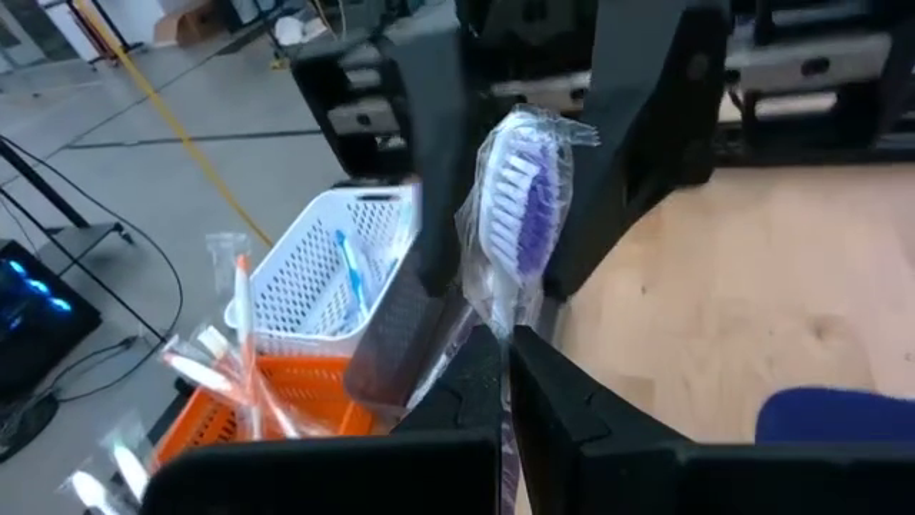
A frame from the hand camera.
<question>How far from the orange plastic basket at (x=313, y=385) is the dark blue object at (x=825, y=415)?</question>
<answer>37.8 cm</answer>
